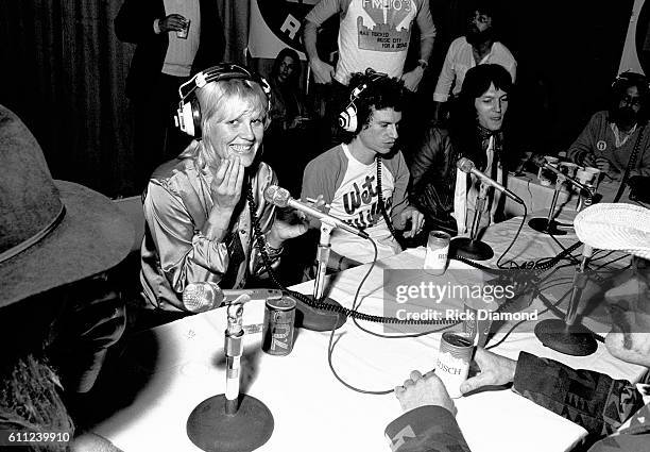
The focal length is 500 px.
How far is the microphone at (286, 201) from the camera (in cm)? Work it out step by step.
Edge pixels: (264, 191), (368, 236)
Actual span across the line of sight ~ 36.9 cm
Span in the image = sqrt((368 - 264)**2 + (236 - 191)**2) = 113 px
Distance = focal length * actual span / span in the image = 500 * 36.9 / 113 = 163.3 cm
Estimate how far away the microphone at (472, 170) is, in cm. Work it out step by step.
Edge pixels: (457, 162), (523, 200)
Actual span across the line of sight ~ 35.2 cm
Span in the image = sqrt((523 - 457)**2 + (200 - 162)**2) = 76 px
Distance = focal length * actual span / span in the image = 500 * 35.2 / 76 = 231.6 cm
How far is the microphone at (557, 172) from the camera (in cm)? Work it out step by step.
Edge pixels: (534, 156), (587, 191)
Actual span across the line of sight ~ 34.3 cm
Span in the image = sqrt((587 - 534)**2 + (191 - 156)**2) = 64 px
Distance = focal length * actual span / span in the image = 500 * 34.3 / 64 = 268.0 cm
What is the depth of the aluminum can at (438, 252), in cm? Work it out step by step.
Edge pixels: (440, 230), (434, 273)
Actual span across the line of sight ~ 18.3 cm
Span in the image = sqrt((440 - 434)**2 + (273 - 230)**2) = 43 px
Distance = focal length * actual span / span in the image = 500 * 18.3 / 43 = 212.8 cm
